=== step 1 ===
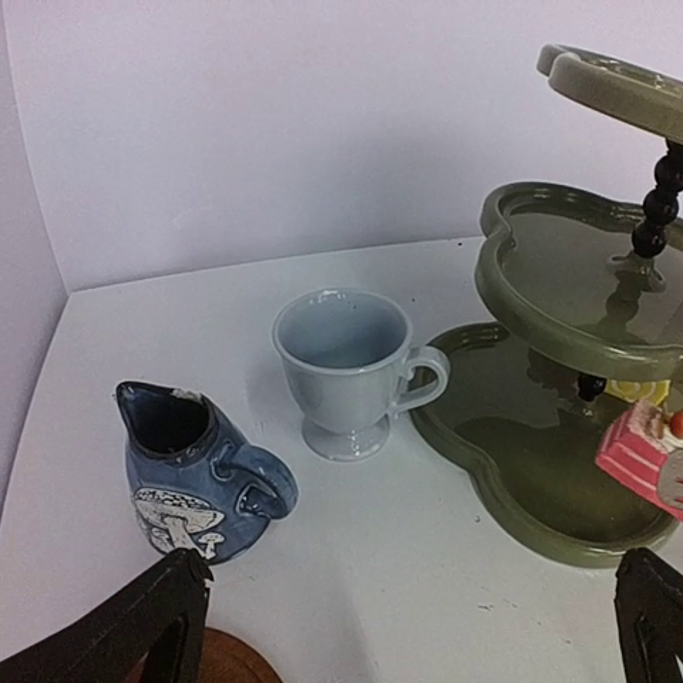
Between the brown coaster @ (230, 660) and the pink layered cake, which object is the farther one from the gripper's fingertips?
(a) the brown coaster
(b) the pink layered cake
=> (a) the brown coaster
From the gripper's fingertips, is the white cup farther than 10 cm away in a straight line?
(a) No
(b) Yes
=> (b) Yes
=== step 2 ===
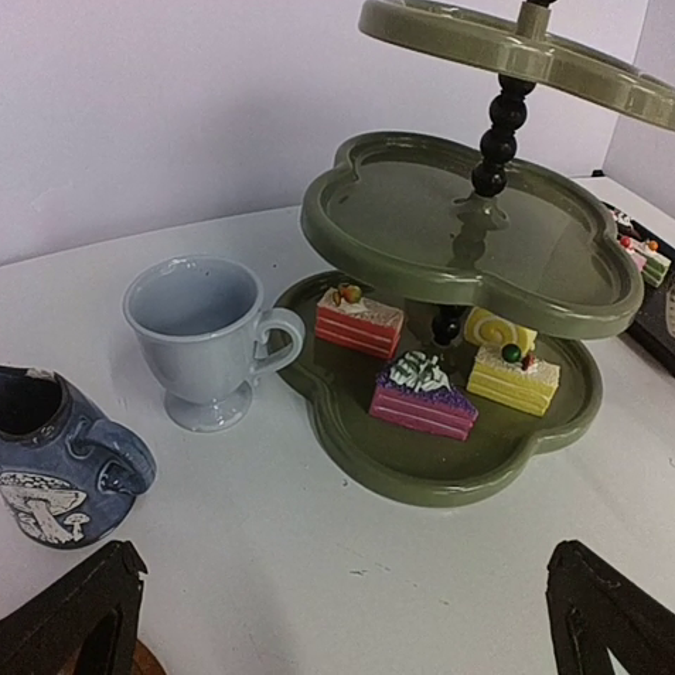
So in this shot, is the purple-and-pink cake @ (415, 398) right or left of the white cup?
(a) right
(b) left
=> (a) right
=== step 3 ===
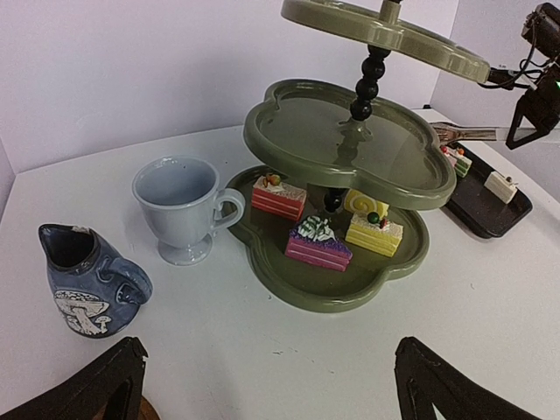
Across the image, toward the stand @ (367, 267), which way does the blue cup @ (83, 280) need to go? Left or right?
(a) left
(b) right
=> (b) right
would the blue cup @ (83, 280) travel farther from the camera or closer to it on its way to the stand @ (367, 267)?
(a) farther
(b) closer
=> (a) farther
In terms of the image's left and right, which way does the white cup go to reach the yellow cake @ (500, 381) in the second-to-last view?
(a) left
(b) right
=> (b) right
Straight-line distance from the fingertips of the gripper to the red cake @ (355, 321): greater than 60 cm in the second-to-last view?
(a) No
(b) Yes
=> (a) No
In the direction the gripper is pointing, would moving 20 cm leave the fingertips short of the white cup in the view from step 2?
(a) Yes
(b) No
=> (a) Yes
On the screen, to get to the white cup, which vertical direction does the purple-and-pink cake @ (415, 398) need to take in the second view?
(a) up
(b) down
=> (a) up
